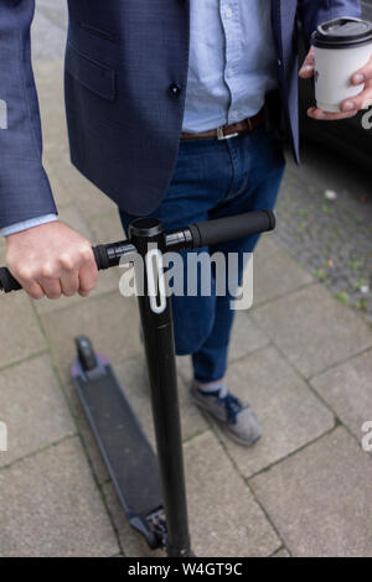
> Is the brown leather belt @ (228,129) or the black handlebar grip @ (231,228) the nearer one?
The black handlebar grip.
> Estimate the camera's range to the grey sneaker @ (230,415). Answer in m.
1.90 meters.
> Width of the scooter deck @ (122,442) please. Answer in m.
0.11 meters.
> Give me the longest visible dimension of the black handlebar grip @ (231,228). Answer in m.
0.13 meters.
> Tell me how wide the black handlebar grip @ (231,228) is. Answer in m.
0.04 meters.
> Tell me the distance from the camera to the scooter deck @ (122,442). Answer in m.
1.84 meters.
